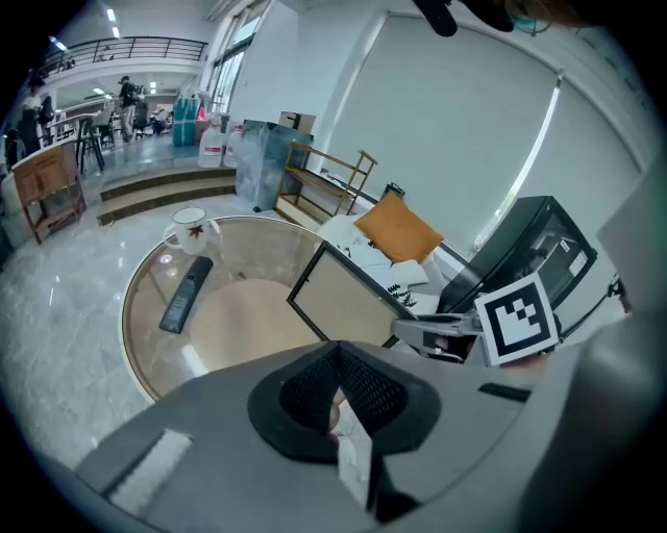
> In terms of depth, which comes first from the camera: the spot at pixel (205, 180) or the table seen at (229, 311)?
table seen at (229, 311)
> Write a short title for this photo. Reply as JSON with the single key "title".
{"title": "Gripper View of a Bright Indoor Room"}
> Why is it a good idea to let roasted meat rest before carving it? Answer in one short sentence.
Resting helps the meat hold on to its juices when it is cut.
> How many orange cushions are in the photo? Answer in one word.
One
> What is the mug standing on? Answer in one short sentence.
The mug is standing on a round table with a see-through top.
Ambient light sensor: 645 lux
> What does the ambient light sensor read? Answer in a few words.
645 lux
